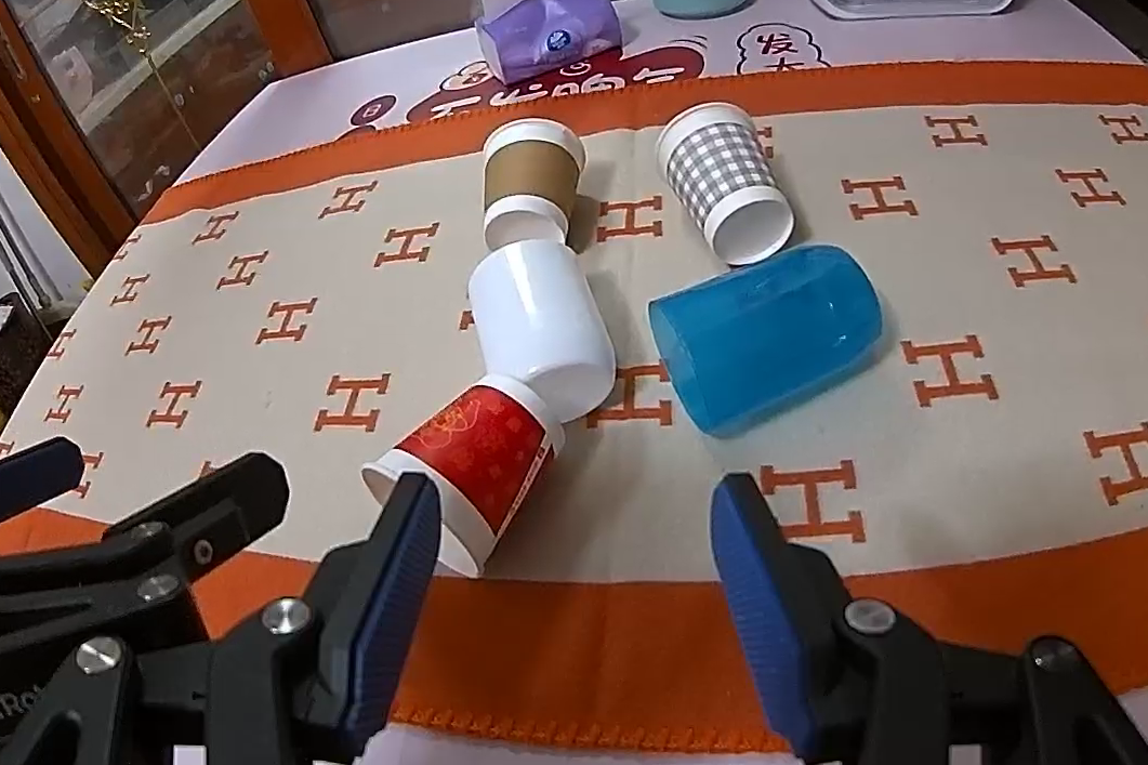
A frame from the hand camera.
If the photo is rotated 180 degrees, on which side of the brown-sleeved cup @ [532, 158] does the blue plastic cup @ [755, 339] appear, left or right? Left
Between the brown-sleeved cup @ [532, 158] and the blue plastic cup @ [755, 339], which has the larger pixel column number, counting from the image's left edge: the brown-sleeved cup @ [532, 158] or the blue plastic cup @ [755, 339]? The blue plastic cup
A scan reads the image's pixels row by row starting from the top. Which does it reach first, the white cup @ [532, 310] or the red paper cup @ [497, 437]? The white cup
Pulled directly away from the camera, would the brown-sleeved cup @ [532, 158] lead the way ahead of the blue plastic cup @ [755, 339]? Yes
